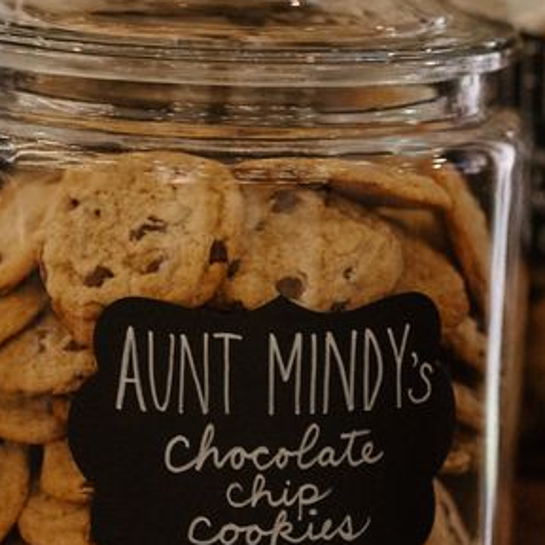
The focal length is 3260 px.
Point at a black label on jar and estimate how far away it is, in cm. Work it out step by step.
Position in the image: (262, 430)
Edge pixels: (69, 441), (451, 419)
Apparent size = √((451 − 69)² + (441 − 419)²) = 383 px
Real size ≈ 11.8 cm
Distance = focal length × real size / apparent size = 3260 × 11.8 / 383 = 100.4 cm
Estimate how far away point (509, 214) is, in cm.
107.8
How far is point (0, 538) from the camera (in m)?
1.016
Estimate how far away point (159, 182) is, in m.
0.996
